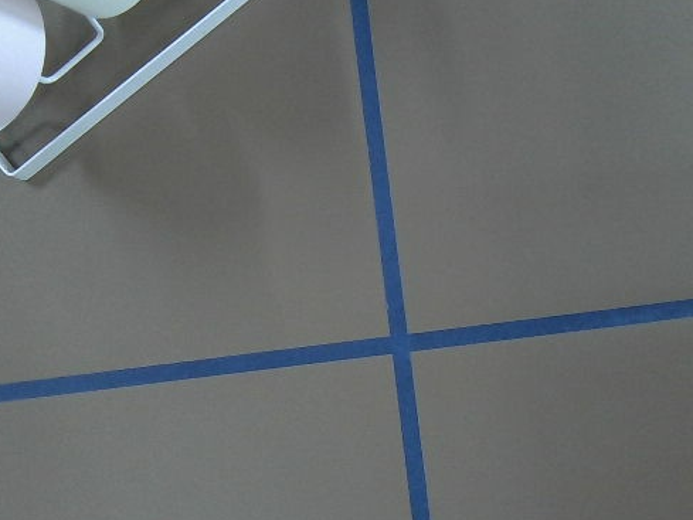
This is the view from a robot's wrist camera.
> Checking: how far is the point at (177, 122) from my camera right now, in mm? Return JSON.
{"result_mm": 385}
> Can you tell how far the point at (570, 492) is from the camera, in mm? Return JSON.
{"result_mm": 354}
> Say whether the point at (241, 225) is located less than 700 millimeters from the camera that shot this. Return JSON.
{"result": true}
> From the camera, how far is the point at (36, 155), in mm? Return JSON.
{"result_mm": 383}
> the camera and the point at (142, 320) less than 160 millimeters apart? Return JSON.
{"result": false}
